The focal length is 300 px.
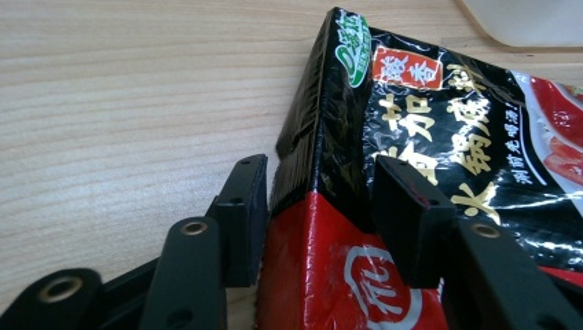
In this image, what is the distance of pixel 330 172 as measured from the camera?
9.2cm

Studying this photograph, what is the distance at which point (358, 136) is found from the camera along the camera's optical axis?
0.115 m

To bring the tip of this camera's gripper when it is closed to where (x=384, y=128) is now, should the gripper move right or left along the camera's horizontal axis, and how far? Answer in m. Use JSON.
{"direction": "right", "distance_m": 0.029}

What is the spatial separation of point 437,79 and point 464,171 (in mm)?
46

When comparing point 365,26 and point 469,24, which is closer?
point 365,26

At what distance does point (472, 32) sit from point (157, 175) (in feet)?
0.724

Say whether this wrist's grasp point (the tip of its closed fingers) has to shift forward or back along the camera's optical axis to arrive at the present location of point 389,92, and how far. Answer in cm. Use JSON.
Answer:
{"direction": "forward", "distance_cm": 2.0}

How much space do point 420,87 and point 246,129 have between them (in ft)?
0.265

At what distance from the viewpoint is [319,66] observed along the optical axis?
0.388 feet

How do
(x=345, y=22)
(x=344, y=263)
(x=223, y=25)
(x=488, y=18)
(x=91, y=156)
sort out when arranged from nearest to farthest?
(x=344, y=263), (x=91, y=156), (x=345, y=22), (x=223, y=25), (x=488, y=18)

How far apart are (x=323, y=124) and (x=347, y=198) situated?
2.6cm

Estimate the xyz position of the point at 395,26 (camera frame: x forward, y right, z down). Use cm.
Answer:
(19.0, 6.6, -8.9)

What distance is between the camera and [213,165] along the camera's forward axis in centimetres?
11.9

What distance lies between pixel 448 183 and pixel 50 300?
123 mm

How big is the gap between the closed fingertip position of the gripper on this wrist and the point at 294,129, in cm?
2.3

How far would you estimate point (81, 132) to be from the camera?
0.373 ft

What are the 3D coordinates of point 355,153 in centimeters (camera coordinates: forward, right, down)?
(10.6, 2.3, -0.4)

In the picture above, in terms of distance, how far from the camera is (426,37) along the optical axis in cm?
19.1

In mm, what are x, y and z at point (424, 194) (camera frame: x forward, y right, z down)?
(73, 32, 7)

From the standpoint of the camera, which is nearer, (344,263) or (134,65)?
(344,263)

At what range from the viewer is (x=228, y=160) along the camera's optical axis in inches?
4.80

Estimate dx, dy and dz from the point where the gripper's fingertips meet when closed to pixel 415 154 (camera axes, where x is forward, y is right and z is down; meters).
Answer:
(0.007, 0.041, -0.012)

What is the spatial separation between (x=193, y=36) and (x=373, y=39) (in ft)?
0.290

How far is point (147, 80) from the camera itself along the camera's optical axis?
131mm

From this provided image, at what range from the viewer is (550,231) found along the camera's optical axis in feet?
0.329

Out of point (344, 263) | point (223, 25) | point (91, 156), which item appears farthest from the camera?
point (223, 25)

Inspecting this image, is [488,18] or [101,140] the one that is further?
[488,18]
